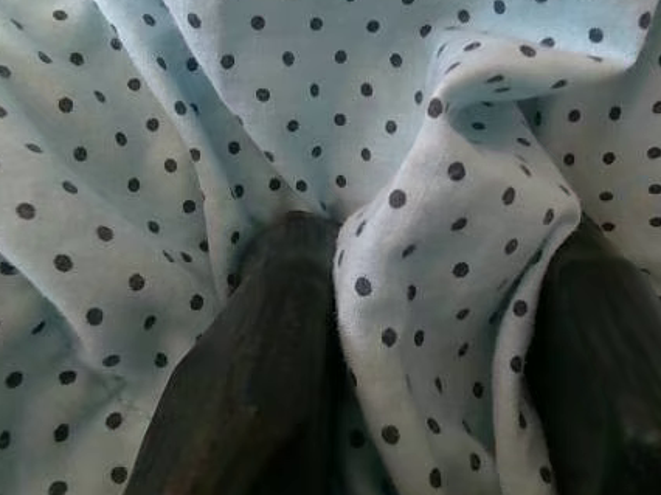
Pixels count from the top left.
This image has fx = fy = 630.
Depth of the dotted fabric at x=391, y=28 from the viewer?
Answer: 82 mm, roughly.
How much distance separates the camera from the spot at pixel x=500, y=284?
Answer: About 75 mm.
Please report the distance between the lens and the spot at pixel x=506, y=441.
Answer: Depth: 72 mm.
From the camera, how far is the spot at pixel x=492, y=345?
Answer: Close to 77 mm.
Estimate the camera's range to the spot at pixel x=626, y=65.
Answer: The camera is 74 mm from the spot at pixel x=626, y=65.
Along the viewing direction, how far away is the spot at pixel x=478, y=103?
Answer: 73 mm or so.
What is the depth value of the spot at pixel x=461, y=489?
Answer: 76 mm.
